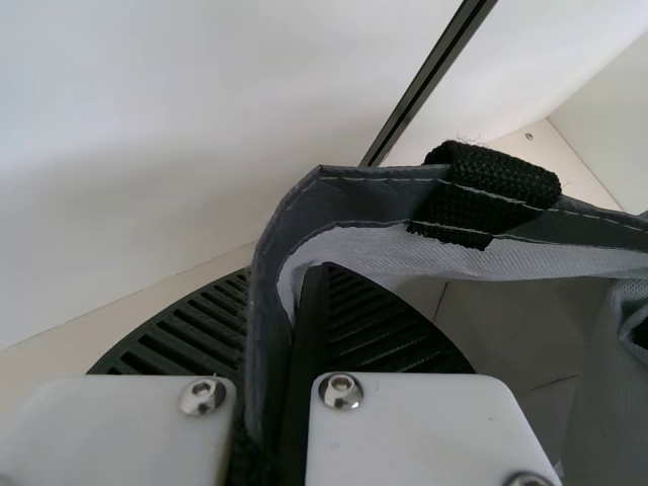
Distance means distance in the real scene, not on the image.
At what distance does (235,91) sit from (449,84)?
223mm

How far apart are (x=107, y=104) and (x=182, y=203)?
0.376 feet

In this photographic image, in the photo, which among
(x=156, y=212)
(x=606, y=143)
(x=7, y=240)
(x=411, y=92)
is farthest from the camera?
(x=606, y=143)

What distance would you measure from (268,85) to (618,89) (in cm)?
64.8

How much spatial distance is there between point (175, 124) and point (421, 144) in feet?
1.054

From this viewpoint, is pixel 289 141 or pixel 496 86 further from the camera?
pixel 496 86

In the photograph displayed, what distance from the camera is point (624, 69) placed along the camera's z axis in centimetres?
60.1

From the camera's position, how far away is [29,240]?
0.226m

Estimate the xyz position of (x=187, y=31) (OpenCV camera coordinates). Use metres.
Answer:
(-0.058, -0.087, 0.166)

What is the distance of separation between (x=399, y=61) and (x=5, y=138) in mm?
234

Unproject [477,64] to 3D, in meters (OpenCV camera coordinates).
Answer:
(0.138, -0.155, 0.353)

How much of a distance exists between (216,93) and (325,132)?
0.119m

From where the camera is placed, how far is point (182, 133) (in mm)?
219

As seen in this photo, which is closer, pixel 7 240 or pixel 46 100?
pixel 46 100

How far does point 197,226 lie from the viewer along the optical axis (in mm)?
331

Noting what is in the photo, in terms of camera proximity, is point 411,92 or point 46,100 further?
point 411,92

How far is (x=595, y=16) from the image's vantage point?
1.336ft

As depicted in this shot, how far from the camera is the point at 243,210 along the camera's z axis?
35.2cm

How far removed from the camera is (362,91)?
28.8 cm

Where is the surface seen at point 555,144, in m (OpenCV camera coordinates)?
(0.406, -0.162, 0.686)

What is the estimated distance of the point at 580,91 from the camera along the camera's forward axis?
658mm

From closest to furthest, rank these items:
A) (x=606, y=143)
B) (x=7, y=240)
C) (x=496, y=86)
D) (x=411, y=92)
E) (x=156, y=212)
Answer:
(x=7, y=240) < (x=156, y=212) < (x=411, y=92) < (x=496, y=86) < (x=606, y=143)

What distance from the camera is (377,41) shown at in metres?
0.244
